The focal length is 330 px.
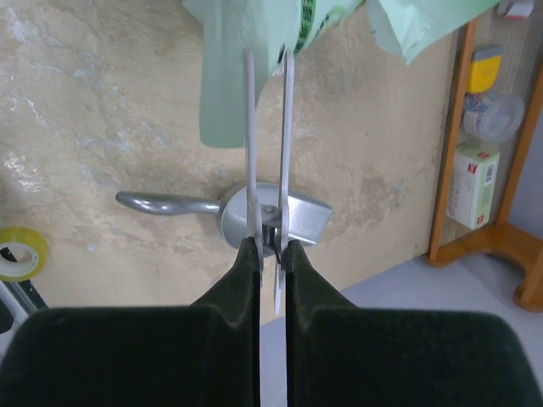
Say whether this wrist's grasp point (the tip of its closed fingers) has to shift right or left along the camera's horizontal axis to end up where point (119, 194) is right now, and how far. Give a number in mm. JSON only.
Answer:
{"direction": "left", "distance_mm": 133}

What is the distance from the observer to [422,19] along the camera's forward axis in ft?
0.779

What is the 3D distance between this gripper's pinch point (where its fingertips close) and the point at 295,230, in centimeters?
25.2

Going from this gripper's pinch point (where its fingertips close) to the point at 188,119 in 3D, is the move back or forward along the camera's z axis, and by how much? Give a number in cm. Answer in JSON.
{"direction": "forward", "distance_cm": 16.5}

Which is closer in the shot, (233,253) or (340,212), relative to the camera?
(233,253)

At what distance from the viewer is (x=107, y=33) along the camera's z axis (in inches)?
10.24

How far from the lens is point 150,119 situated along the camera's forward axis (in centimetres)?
30.1

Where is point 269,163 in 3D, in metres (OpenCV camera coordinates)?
(-0.009, -0.050, 0.371)

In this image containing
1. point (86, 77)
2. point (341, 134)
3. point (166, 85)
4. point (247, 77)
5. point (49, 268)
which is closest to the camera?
point (247, 77)

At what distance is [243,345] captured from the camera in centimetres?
6.6

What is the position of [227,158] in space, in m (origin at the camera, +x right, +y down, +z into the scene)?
(-0.052, -0.051, 0.349)

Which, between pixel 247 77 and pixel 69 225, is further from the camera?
pixel 69 225

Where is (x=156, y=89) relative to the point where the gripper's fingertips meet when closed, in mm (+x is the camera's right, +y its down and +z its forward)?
(-105, -120, 142)

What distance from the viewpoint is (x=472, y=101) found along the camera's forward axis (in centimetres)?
43.1

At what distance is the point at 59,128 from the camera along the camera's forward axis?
0.903 ft

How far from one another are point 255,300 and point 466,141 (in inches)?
18.75

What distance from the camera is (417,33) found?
24.2 cm

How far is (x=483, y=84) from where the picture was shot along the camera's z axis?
0.421 meters

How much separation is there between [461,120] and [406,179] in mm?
103

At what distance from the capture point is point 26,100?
0.258m

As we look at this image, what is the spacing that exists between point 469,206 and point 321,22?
0.389 metres

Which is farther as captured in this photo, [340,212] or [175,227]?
[340,212]

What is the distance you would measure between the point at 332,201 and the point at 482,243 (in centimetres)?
33.2

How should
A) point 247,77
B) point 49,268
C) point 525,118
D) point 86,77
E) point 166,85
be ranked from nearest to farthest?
1. point 247,77
2. point 86,77
3. point 166,85
4. point 49,268
5. point 525,118

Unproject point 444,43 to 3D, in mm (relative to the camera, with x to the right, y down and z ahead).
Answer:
(200, -197, 395)

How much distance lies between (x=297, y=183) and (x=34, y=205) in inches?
10.39

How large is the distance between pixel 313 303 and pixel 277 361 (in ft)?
1.401
